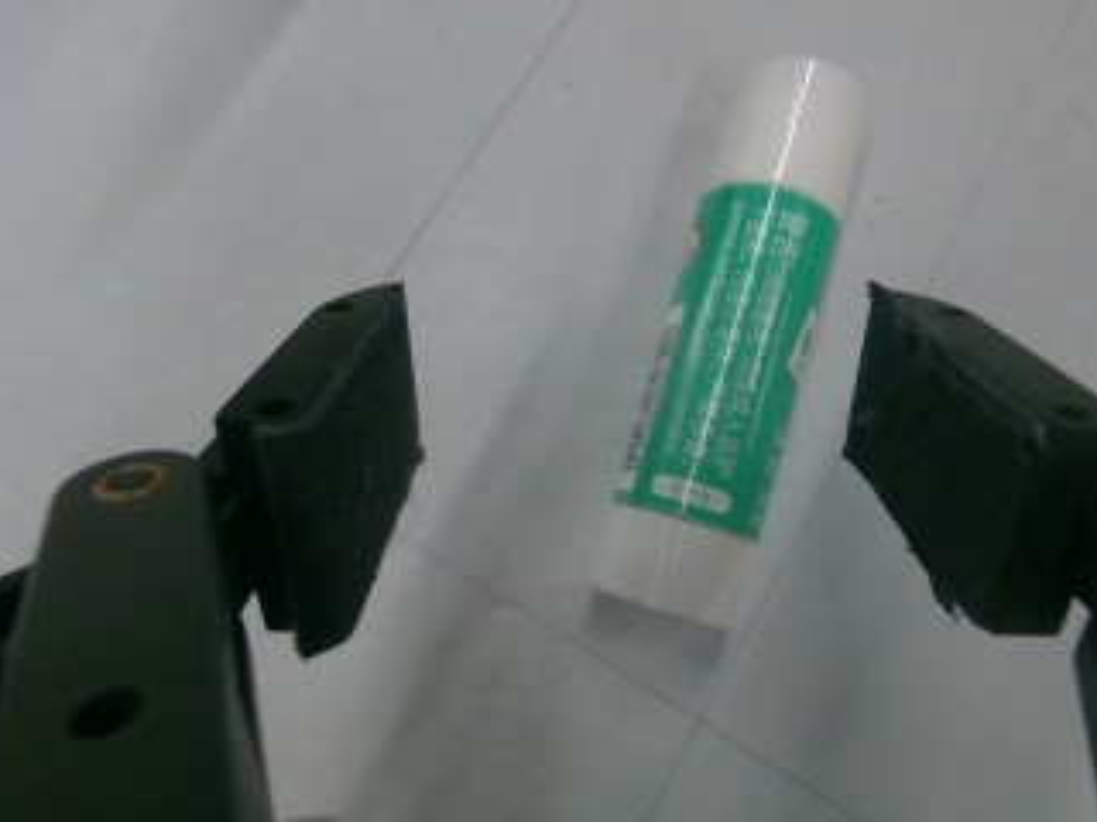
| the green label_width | 2.3 cm |
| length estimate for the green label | 5.7 cm |
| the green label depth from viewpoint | 11.5 cm |
